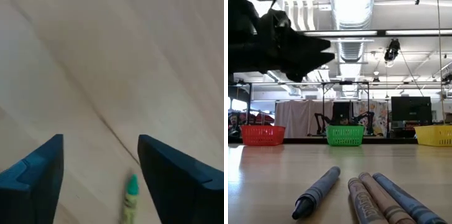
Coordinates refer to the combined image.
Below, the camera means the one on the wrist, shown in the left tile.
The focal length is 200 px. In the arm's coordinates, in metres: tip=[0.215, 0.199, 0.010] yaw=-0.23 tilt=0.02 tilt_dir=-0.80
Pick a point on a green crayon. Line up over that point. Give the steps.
Green crayon: pixel (129, 198)
Going straight down, the gripper lands at: (104, 130)
Error right in the image: about 0.019 m
Error up in the image: about -0.054 m
Image right, in the arm's axes = (cos(yaw), sin(yaw)) = (cos(-0.23), sin(-0.23)) = (0.974, -0.228)
Image up, in the arm's axes = (-sin(yaw), cos(yaw)) = (0.228, 0.974)
Move = error right * image right + error up * image up = 0.019 * (0.974, -0.228) + (-0.054) * (0.228, 0.974) = (0.006, -0.057) m
Target = tip + move = (0.215, 0.199) + (0.006, -0.057) = (0.221, 0.142) m
Length of the move = sqrt(0.006^2 + (-0.057)^2) = 0.057 m
Lined up before moving (within 0.02 m)? 0.057 >= 0.02, so no
